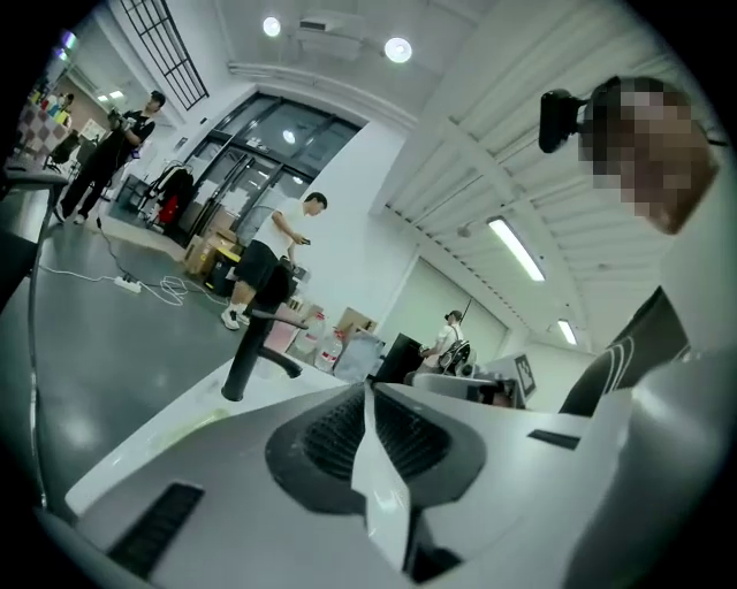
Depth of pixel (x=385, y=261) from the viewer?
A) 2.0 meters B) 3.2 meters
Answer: B
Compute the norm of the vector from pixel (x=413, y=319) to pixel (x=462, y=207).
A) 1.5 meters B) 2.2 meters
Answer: B
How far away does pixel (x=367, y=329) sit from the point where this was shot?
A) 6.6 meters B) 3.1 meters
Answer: B
